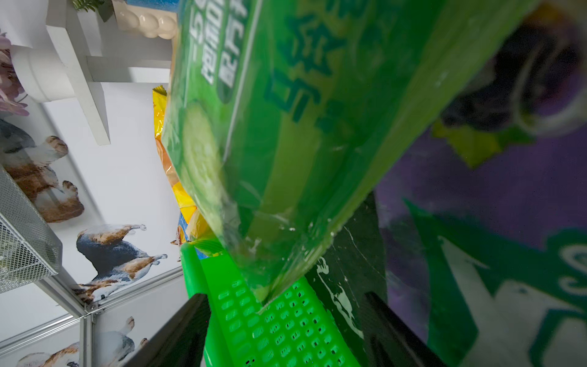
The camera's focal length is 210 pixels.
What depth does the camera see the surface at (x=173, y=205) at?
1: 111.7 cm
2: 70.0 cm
2
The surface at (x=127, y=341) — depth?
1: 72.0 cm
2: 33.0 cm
1
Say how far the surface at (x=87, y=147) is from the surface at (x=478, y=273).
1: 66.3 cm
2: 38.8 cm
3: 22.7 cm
1
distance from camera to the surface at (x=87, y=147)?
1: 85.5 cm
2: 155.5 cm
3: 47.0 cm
3
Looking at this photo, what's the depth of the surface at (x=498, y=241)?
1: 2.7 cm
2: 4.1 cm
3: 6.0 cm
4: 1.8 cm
3
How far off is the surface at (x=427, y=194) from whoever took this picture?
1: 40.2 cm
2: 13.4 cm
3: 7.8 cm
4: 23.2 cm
3
